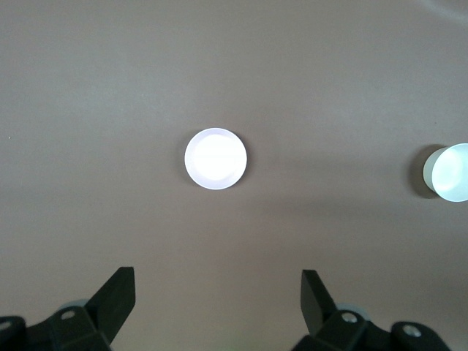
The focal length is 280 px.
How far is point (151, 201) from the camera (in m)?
0.60
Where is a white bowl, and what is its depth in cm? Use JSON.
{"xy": [450, 172], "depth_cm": 56.8}
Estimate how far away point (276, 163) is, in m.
0.59
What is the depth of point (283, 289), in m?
0.63
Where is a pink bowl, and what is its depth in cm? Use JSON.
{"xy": [216, 158], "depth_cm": 58.5}
